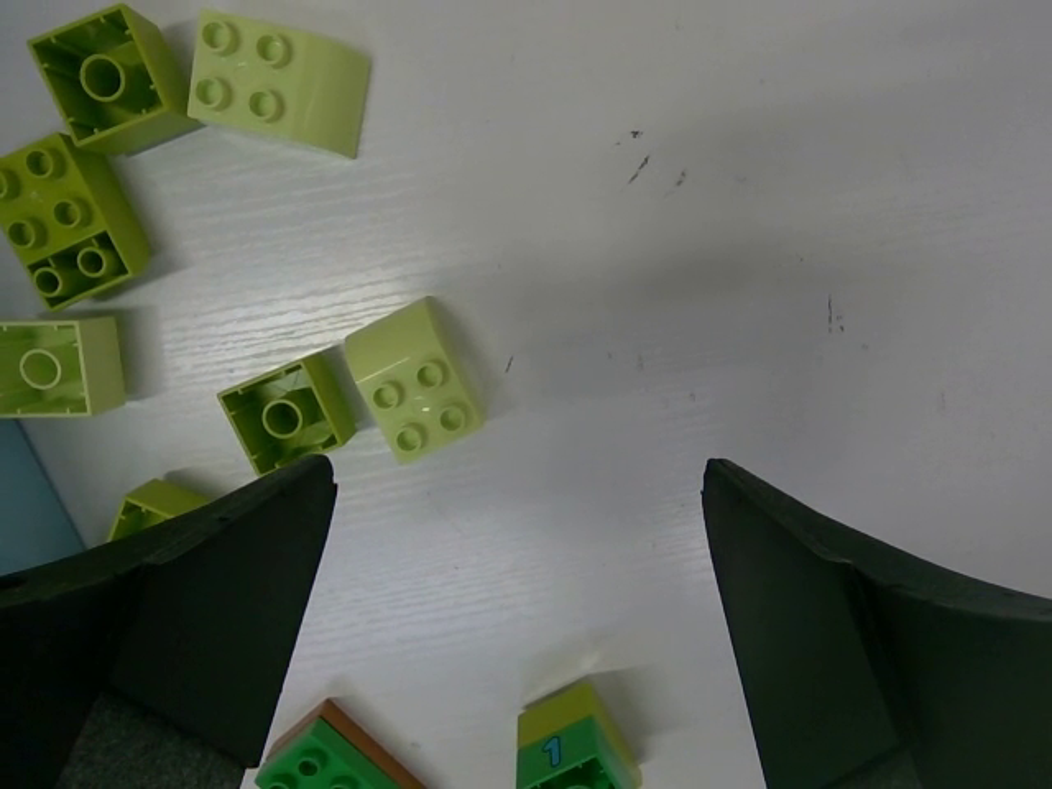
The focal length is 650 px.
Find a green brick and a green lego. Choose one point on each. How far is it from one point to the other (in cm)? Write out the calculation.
Green brick: at (59, 365), depth ≈ 20.7 cm
Green lego: at (110, 73), depth ≈ 19.6 cm
Difference in the image plane ≈ 9.3 cm
Depth difference = 20.7 - 19.6 = 1.1 cm
Straight-line distance = sqrt(difference in the image plane^2 + depth difference^2) = sqrt(9.3^2 + 1.1^2) = 9.4 cm
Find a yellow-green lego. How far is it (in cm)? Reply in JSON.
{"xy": [272, 81], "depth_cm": 19.4}
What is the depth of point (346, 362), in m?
0.23
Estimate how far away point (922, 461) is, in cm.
24.1
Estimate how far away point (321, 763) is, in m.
0.24
